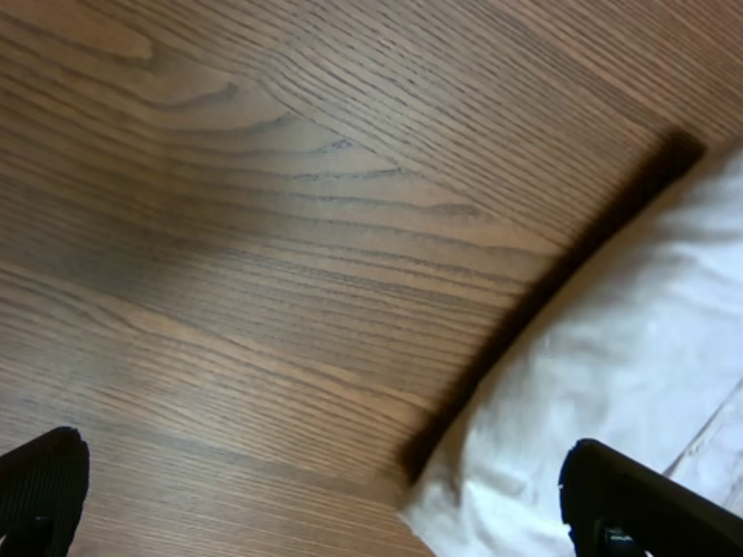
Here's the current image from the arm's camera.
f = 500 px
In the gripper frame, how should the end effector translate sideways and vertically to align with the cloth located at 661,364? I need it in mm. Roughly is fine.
right: 202 mm / down: 106 mm
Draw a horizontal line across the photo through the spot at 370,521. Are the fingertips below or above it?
above
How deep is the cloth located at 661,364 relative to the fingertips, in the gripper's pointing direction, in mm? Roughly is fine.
178 mm
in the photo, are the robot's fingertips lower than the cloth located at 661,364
yes
